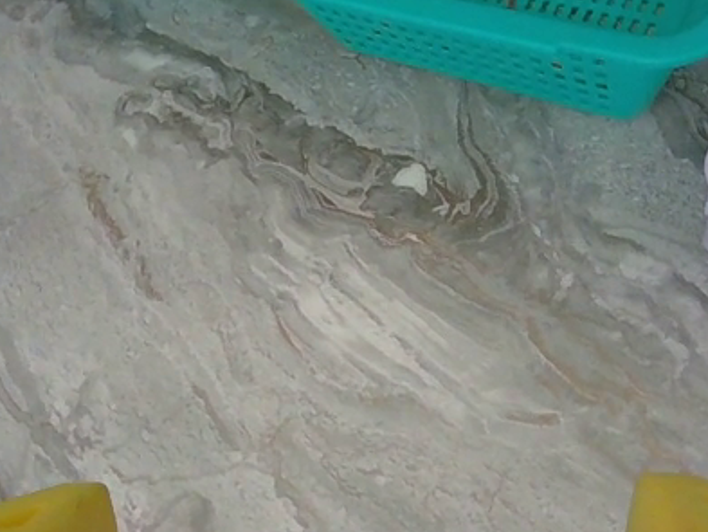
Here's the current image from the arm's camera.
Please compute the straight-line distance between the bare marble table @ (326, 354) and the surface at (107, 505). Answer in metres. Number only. 0.280
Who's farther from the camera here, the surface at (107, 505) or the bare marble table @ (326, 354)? bare marble table @ (326, 354)
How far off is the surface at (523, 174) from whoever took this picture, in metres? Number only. 0.382
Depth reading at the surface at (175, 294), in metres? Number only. 0.414
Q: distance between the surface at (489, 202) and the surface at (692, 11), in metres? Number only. 0.152
